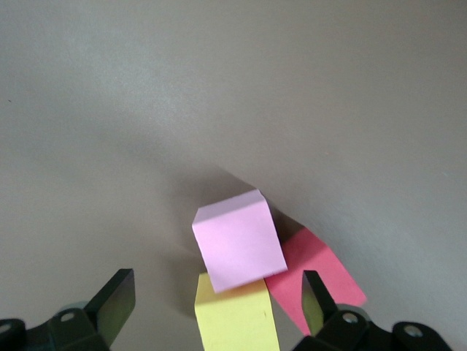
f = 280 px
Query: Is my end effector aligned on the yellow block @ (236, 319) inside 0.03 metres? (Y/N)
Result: N
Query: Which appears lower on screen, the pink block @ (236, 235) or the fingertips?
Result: the fingertips
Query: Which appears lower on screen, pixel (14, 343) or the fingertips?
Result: pixel (14, 343)
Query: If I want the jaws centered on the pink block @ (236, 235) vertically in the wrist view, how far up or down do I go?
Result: up by 0.012 metres
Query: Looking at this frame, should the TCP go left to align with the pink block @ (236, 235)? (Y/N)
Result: N
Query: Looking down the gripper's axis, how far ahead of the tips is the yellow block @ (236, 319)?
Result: 0.062 metres
